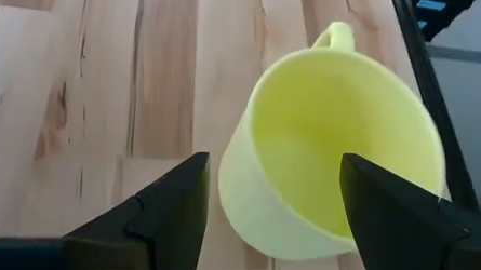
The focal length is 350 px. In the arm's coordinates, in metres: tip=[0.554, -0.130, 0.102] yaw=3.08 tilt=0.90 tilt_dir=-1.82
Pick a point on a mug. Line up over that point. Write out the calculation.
Mug: at (332, 107)
Spot straight below the gripper: (263, 193)
Error right in the picture ≈ 0.042 m
Error up in the picture ≈ 0.054 m
Picture right, in the arm's axes = (cos(yaw), sin(yaw)) = (cos(3.08), sin(3.08)) = (-0.998, 0.062)
Picture up, in the arm's axes = (-sin(yaw), cos(yaw)) = (-0.062, -0.998)
Move = error right × picture right + error up × picture up = 0.042 × (-0.998, 0.062) + 0.054 × (-0.062, -0.998) = (-0.045, -0.051) m
Target = tip + move = (0.554, -0.130) + (-0.045, -0.051) = (0.509, -0.181) m
Distance to move = √((-0.045)² + (-0.051)²) = 0.068 m
Already lined up (within 0.02 m)? 0.068 ≥ 0.02, so no
